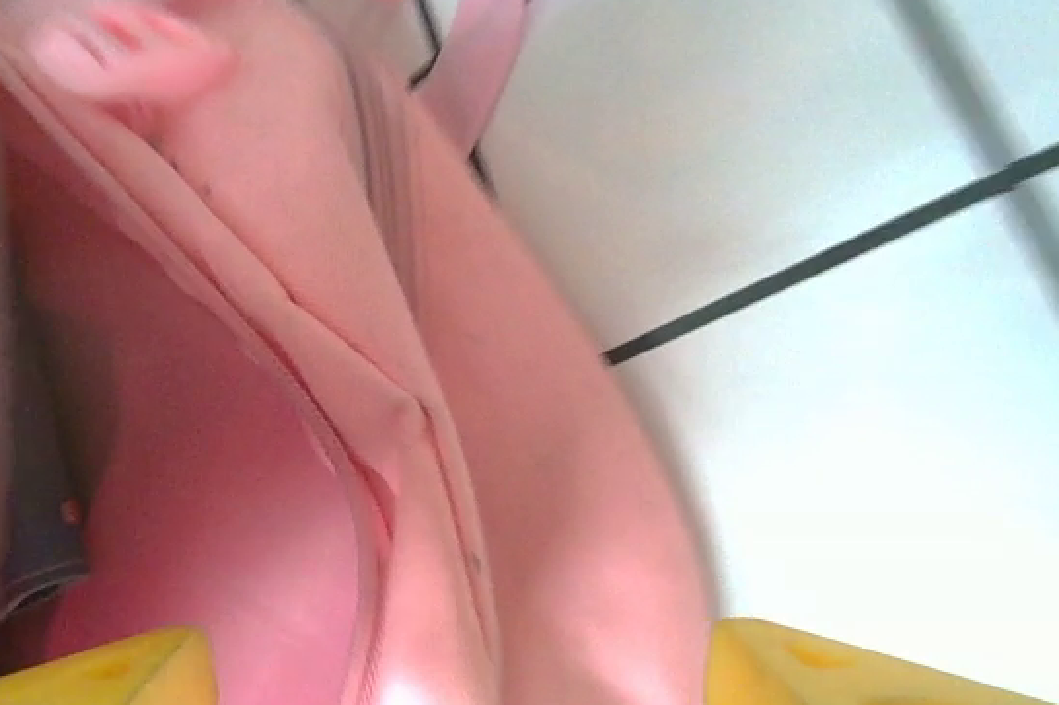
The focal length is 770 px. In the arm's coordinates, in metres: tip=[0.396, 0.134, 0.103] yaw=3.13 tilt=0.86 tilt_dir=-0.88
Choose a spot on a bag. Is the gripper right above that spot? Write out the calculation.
Bag: pixel (361, 458)
Going straight down, the gripper lands at: (707, 589)
Gap right in the image ≈ -0.038 m
Gap up in the image ≈ 0.028 m
Image right, in the arm's axes = (cos(yaw), sin(yaw)) = (cos(3.13), sin(3.13)) = (-1.000, 0.012)
Image up, in the arm's axes = (-sin(yaw), cos(yaw)) = (-0.012, -1.000)
Move = gap right × image right + gap up × image up = -0.038 × (-1.000, 0.012) + 0.028 × (-0.012, -1.000) = (0.038, -0.028) m
Goal = tip + move = (0.396, 0.134) + (0.038, -0.028) = (0.434, 0.106) m
Distance to move = √(0.038² + (-0.028)²) = 0.047 m
Lined up (within 0.02 m)? 0.047 ≥ 0.02, so no
